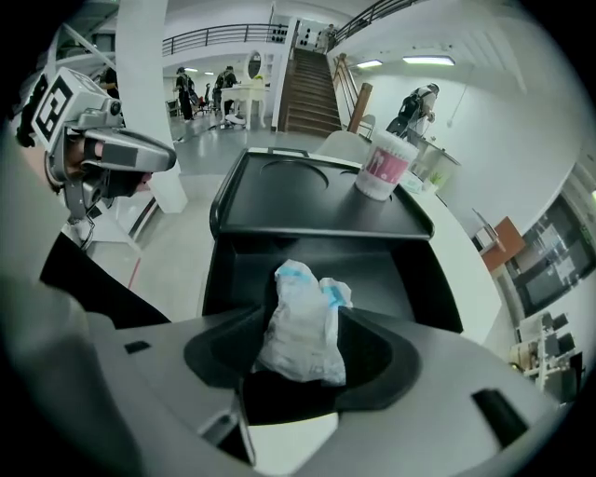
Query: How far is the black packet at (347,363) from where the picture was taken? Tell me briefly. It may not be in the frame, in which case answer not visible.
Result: not visible
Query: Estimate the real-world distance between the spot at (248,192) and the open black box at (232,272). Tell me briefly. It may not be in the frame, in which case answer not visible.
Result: I get 8 cm.
